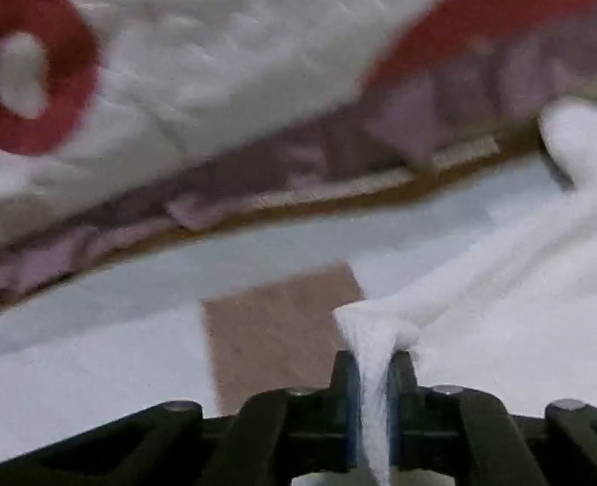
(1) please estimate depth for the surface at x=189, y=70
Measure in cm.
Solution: 24.9 centimetres
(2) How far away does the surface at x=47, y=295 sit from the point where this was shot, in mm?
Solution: 231 millimetres
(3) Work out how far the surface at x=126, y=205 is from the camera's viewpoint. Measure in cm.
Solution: 27.0 centimetres
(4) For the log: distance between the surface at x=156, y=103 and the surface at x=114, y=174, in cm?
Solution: 4.3 centimetres
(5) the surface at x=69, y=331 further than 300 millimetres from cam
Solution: no
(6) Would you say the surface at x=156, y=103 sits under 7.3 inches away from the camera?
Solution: no
